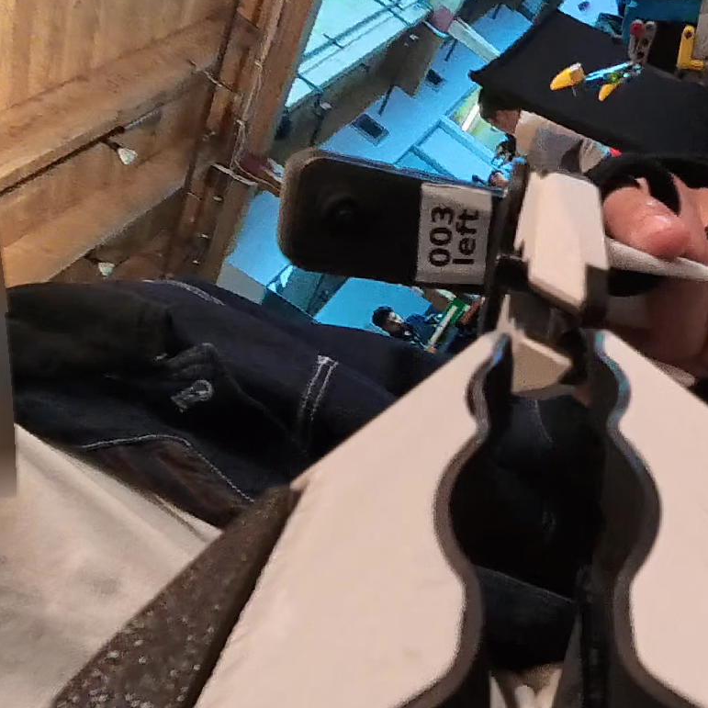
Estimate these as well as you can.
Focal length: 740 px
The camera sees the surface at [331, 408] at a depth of 45.7 centimeters.
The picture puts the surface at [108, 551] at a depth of 38.1 centimeters.
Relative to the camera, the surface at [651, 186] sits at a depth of 22.4 centimeters.
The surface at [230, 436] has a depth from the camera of 44.3 centimeters.
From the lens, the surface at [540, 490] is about 44.3 centimeters away.
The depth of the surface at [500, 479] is 44.8 centimeters.
